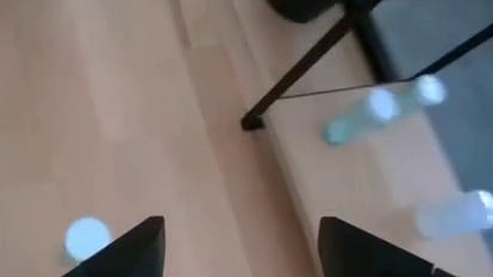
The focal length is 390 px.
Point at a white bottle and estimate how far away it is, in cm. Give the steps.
Position in the image: (374, 112)
Opposite edges: (331, 143), (394, 97)
Size in pixels = sqrt((394 - 331)**2 + (143 - 97)**2) = 78 px
Physical size ~ 6.5 cm
Depth = focal length * physical size / size in pixels = 390 * 6.5 / 78 = 32.5 cm
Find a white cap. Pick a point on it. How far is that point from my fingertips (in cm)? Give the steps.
Where the fingertips would meet: at (238, 240), depth ~ 10.9 cm
White cap: at (430, 89), depth ~ 32.6 cm
Ahead = object depth - fingertip depth = 32.6 - 10.9 = 21.7 cm
Right of the fingertips ~ 18.4 cm
Down from the fingertips ~ -9.1 cm
Total distance = sqrt(ahead**2 + right**2 + down**2) = sqrt(21.7**2 + 18.4**2 + (-9.1)**2) = 29.9 cm
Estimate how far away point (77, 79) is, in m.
0.329
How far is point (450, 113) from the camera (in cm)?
189.8
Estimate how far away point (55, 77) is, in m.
0.322
